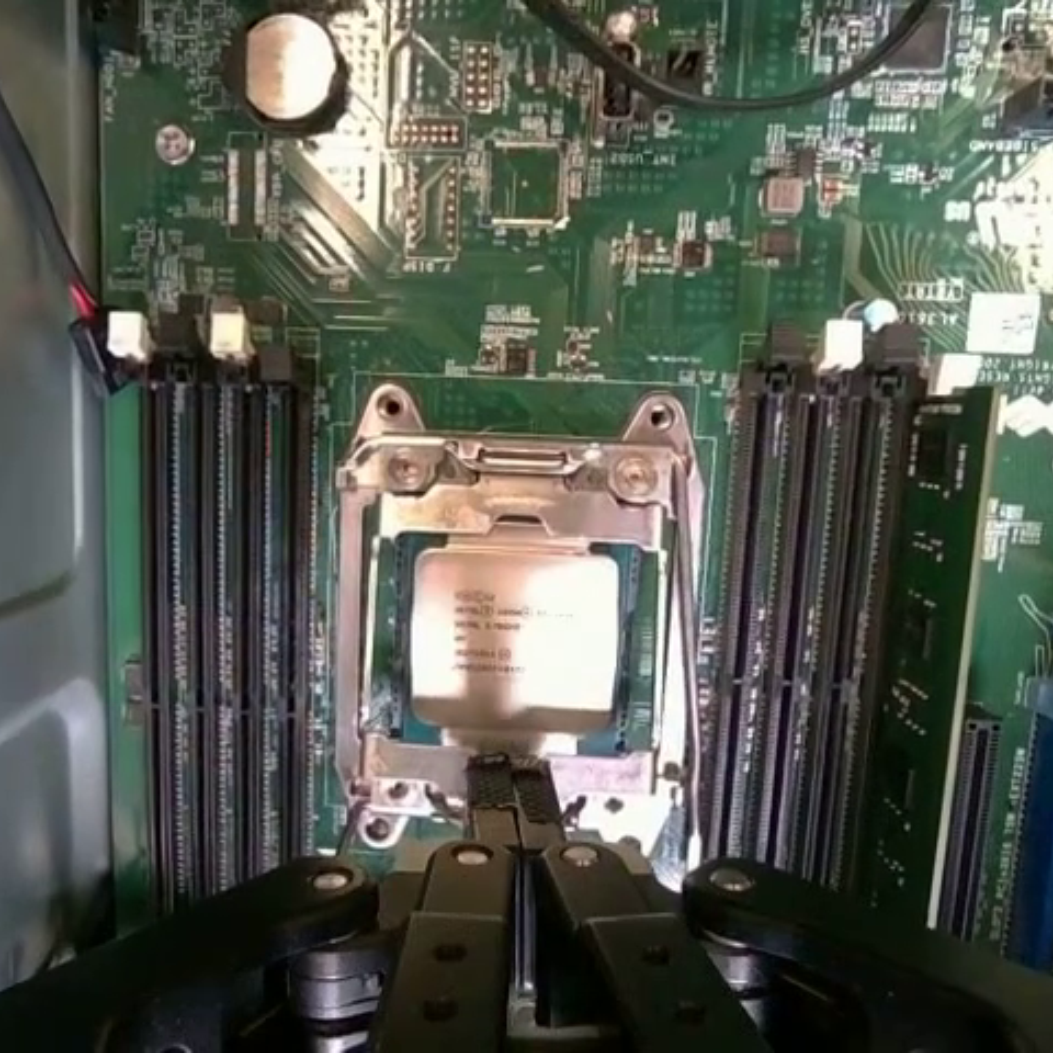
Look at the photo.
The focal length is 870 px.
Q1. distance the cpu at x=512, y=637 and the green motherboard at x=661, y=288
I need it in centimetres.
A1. Best guess: 7.7 centimeters.

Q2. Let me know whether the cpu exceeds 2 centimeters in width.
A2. yep

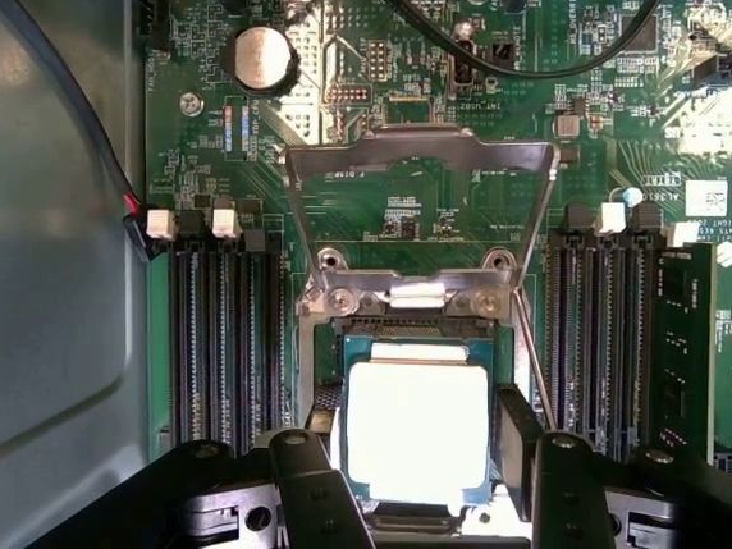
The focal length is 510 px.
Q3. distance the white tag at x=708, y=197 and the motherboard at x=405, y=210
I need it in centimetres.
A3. Best guess: 9.8 centimeters.

